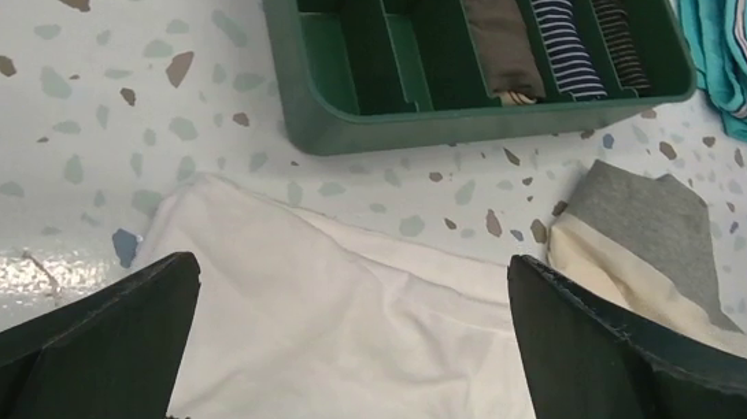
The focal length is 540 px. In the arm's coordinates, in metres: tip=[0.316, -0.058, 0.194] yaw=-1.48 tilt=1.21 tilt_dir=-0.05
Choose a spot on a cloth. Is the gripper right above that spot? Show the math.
Cloth: pixel (355, 348)
Spot straight below the gripper: (255, 318)
Offset right in the picture ≈ 0.061 m
Offset up in the picture ≈ -0.016 m
Picture right, in the arm's axes = (cos(yaw), sin(yaw)) = (cos(-1.48), sin(-1.48)) = (0.091, -0.996)
Picture up, in the arm's axes = (-sin(yaw), cos(yaw)) = (0.996, 0.091)
Move = offset right · picture right + offset up · picture up = 0.061 · (0.091, -0.996) + (-0.016) · (0.996, 0.091) = (-0.010, -0.062) m
New position = tip + move = (0.316, -0.058) + (-0.010, -0.062) = (0.306, -0.120) m
Length of the move = √((-0.010)² + (-0.062)²) = 0.063 m
Lined up (within 0.02 m)? 0.063 ≥ 0.02, so no
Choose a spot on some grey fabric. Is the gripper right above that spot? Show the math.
Grey fabric: pixel (654, 215)
Spot straight below the gripper: (255, 318)
Offset right in the picture ≈ 0.270 m
Offset up in the picture ≈ 0.075 m
Picture right, in the arm's axes = (cos(yaw), sin(yaw)) = (cos(-1.48), sin(-1.48)) = (0.091, -0.996)
Picture up, in the arm's axes = (-sin(yaw), cos(yaw)) = (0.996, 0.091)
Move = offset right · picture right + offset up · picture up = 0.270 · (0.091, -0.996) + 0.075 · (0.996, 0.091) = (0.099, -0.262) m
New position = tip + move = (0.316, -0.058) + (0.099, -0.262) = (0.415, -0.320) m
Length of the move = √(0.099² + (-0.262)²) = 0.280 m
Lined up (within 0.02 m)? 0.280 ≥ 0.02, so no
